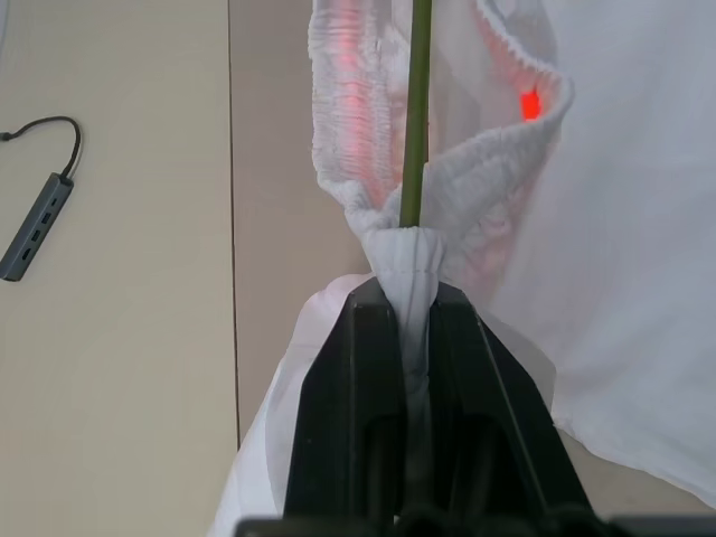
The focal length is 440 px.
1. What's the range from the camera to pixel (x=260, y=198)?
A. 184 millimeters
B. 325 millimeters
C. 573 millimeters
B.
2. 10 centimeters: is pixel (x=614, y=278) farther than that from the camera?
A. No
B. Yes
B.
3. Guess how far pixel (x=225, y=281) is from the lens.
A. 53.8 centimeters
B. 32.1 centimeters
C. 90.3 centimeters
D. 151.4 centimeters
B.
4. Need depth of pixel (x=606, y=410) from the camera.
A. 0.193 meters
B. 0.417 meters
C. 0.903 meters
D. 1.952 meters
A.
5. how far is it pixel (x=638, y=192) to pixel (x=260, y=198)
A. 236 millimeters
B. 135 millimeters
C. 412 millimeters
A.
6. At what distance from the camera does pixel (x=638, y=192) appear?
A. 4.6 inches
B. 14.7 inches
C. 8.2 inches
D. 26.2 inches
C.
